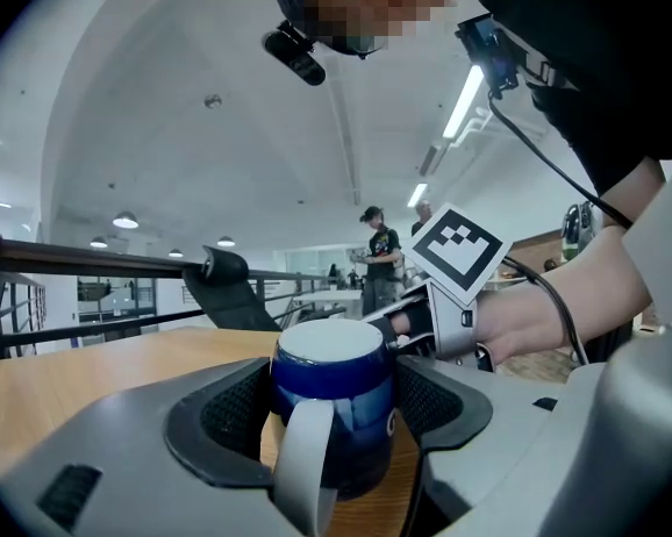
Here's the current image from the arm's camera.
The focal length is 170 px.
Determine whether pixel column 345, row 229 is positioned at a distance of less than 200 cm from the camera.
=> No
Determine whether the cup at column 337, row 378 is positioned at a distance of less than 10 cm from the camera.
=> Yes
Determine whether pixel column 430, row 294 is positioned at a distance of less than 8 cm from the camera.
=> No
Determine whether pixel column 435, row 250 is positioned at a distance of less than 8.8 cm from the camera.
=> No
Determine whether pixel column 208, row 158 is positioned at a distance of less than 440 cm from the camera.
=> Yes
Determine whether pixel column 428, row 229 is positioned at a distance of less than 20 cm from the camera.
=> Yes
